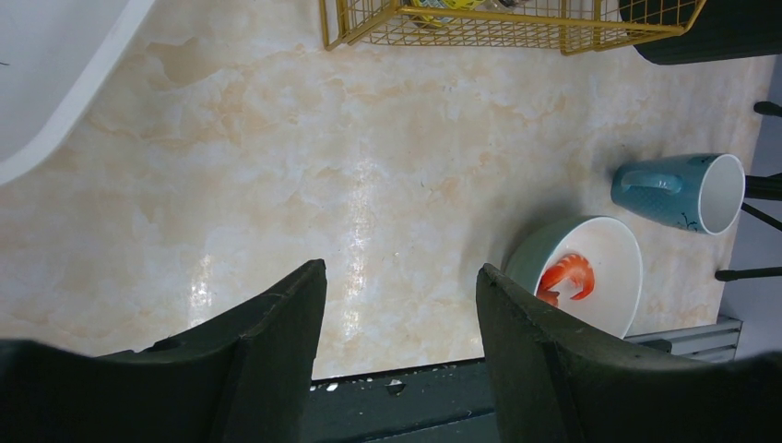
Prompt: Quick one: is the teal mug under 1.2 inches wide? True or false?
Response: false

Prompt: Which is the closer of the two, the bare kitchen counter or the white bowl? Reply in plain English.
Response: the bare kitchen counter

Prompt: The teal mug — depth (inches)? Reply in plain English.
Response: I'd say 15.3 inches.

